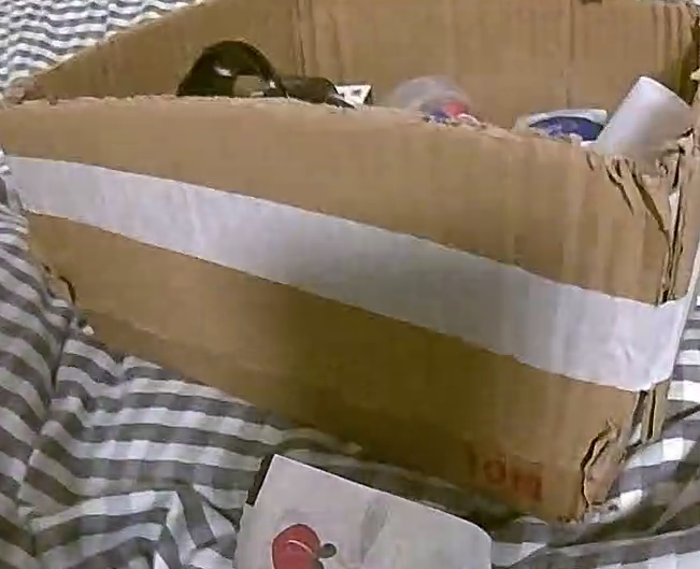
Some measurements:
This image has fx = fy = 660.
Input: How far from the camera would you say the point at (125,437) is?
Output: 26.9 centimeters
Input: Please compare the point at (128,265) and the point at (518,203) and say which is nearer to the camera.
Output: The point at (518,203)
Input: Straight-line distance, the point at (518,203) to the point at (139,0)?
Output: 52.7 centimeters
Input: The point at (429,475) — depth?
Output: 24.1 centimeters
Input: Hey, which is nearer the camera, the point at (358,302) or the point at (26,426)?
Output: The point at (358,302)
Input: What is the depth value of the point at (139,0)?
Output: 55.8 centimeters
